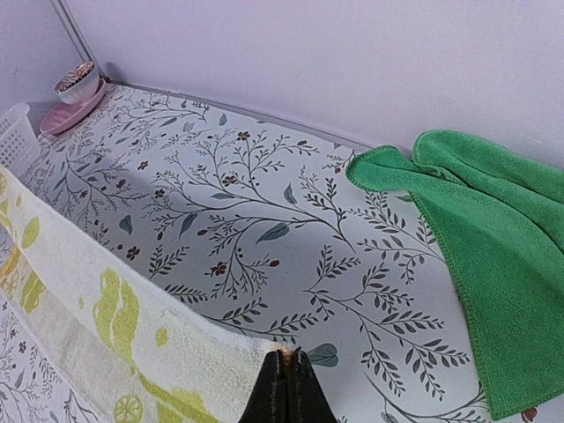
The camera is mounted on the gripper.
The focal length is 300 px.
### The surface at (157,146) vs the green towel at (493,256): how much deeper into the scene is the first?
19.1 centimetres

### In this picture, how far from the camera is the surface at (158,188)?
34.5 centimetres

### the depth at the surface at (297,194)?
29.7 centimetres

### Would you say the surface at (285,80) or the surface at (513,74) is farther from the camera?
the surface at (285,80)

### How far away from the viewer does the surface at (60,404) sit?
19.6 centimetres

